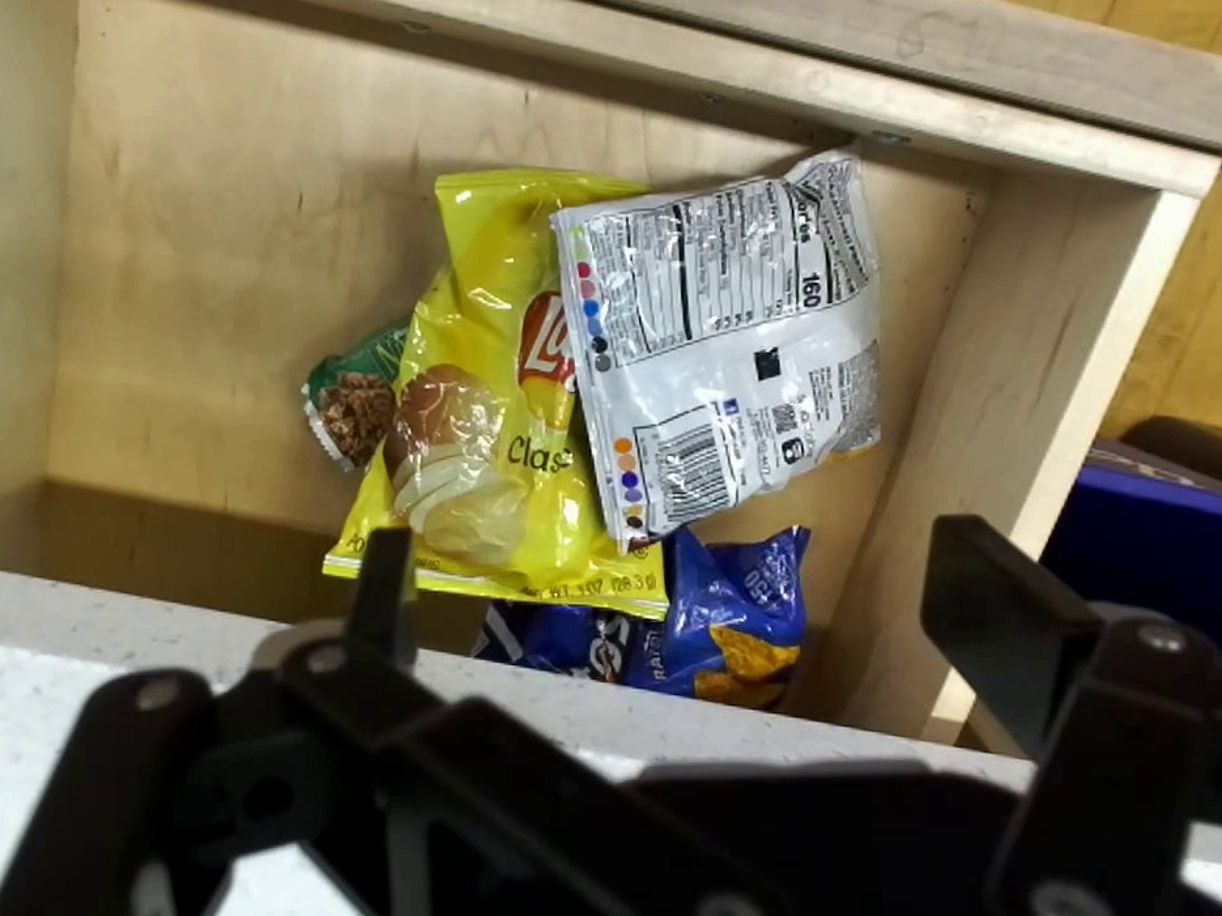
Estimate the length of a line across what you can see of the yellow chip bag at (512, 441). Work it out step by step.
Real span ~ 15.3 cm
Opposite edges: (493, 597), (547, 171)
Span in the image = sqrt((547 - 493)**2 + (597 - 171)**2) = 429 px
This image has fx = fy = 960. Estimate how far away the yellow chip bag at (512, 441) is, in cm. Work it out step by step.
Distance = focal length * real span / span in the image = 960 * 15.3 / 429 = 34.2 cm
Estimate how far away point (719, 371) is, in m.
0.343
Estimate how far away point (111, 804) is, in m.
0.091
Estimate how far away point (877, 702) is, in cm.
36.6
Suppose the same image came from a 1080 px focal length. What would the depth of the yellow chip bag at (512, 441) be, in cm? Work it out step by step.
Distance = focal length * real span / span in the image = 1080 * 15.3 / 429 = 38.5 cm
